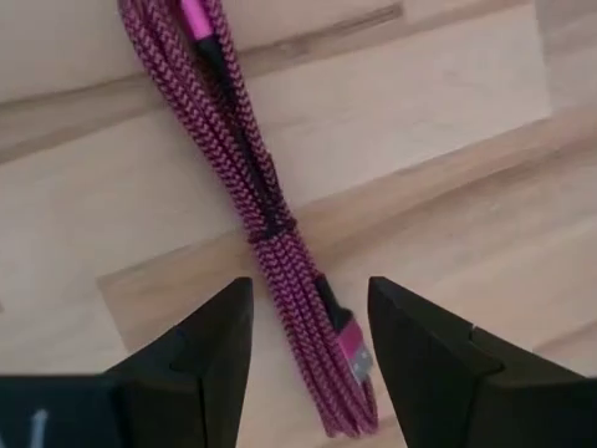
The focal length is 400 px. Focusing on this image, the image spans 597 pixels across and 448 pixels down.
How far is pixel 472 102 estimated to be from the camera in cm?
15.2

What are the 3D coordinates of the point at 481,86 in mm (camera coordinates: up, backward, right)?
(51, -152, 68)

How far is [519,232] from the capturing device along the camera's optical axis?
6.61 inches

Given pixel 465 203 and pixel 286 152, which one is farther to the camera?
pixel 465 203

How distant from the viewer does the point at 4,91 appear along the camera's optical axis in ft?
0.367

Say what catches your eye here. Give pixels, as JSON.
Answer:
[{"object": "magenta braided USB cable", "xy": [263, 213]}]

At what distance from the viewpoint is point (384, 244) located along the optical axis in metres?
0.153

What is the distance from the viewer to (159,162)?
0.127 m

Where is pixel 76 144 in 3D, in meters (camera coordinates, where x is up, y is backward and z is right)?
(0.024, -0.119, -0.068)

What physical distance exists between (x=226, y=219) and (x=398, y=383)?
75 mm

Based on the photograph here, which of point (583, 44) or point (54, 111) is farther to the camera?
point (583, 44)

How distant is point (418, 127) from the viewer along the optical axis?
148mm

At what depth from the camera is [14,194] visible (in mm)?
117

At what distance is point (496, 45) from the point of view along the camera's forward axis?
0.495 feet

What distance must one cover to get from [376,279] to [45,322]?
4.17 inches

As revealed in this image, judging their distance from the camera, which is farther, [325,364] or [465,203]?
[465,203]

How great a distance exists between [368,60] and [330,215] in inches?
2.16

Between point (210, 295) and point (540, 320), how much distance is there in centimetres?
14.2
